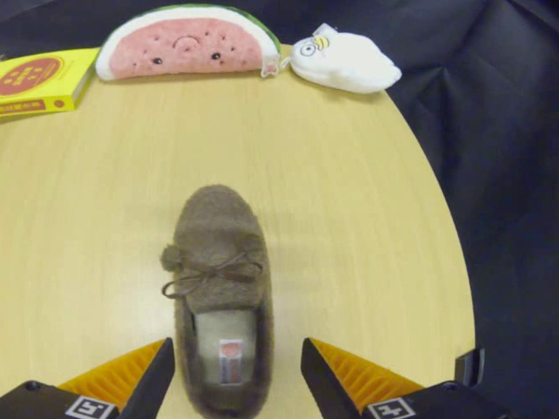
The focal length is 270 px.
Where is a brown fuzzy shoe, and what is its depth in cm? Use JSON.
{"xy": [221, 300], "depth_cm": 19.9}
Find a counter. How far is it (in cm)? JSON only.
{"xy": [80, 212], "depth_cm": 27.5}
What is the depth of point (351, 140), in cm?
39.3
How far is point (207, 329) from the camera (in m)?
0.190
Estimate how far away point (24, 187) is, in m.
0.271
